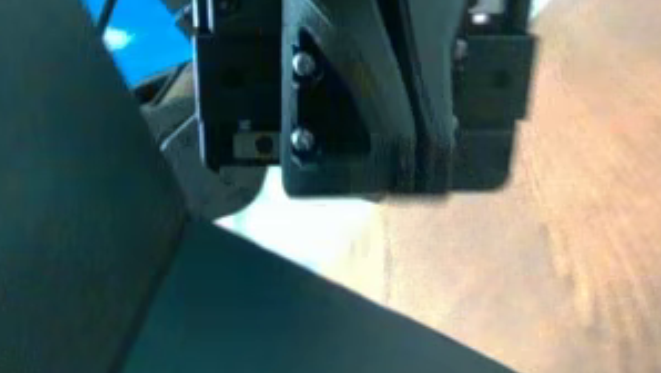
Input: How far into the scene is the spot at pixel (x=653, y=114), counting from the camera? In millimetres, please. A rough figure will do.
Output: Roughly 531 mm from the viewpoint.
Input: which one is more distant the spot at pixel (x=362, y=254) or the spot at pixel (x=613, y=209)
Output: The spot at pixel (x=362, y=254) is further away.
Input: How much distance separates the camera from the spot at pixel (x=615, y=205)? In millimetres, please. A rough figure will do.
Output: That's 502 mm.
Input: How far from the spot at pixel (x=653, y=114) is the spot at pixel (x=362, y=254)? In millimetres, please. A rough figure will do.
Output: Somewhere around 463 mm.
